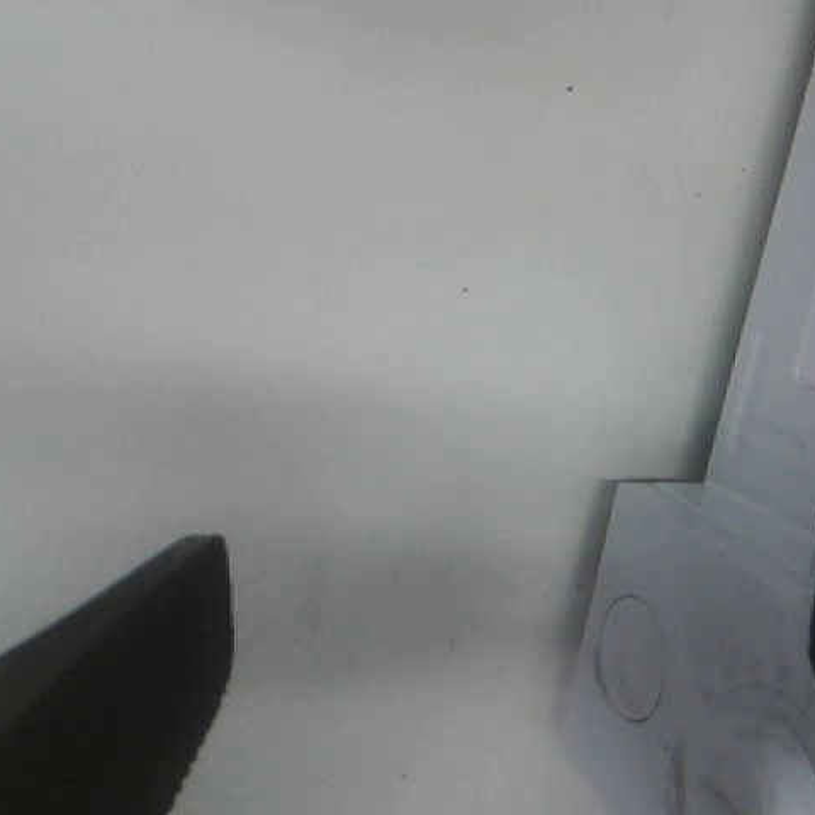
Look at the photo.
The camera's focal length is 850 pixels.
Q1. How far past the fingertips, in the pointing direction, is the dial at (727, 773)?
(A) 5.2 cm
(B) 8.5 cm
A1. A

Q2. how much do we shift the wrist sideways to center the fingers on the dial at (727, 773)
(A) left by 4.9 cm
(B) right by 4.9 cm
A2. B

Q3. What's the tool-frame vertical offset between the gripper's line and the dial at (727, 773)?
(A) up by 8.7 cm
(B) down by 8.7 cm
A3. B

